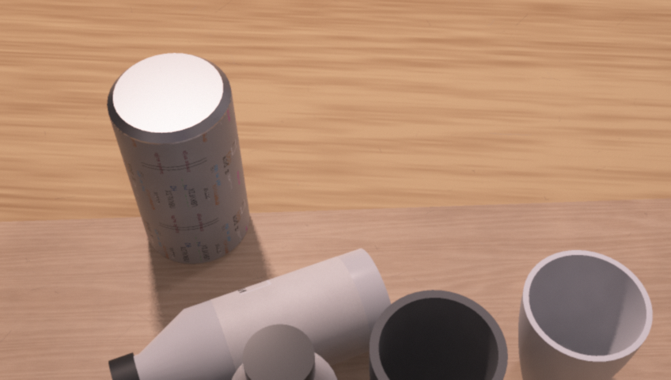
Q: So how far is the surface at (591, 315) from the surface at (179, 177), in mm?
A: 236 mm
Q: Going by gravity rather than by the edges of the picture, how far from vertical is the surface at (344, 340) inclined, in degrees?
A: 25°
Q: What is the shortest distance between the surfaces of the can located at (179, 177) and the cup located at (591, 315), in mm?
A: 173 mm
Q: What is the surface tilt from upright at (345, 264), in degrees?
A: 68°
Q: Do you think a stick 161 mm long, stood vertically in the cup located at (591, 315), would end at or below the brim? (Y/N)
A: N
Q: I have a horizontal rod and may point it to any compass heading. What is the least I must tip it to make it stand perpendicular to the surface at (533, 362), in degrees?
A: 8°
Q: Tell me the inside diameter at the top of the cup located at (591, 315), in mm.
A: 57 mm
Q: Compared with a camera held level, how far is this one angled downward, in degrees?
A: 52°
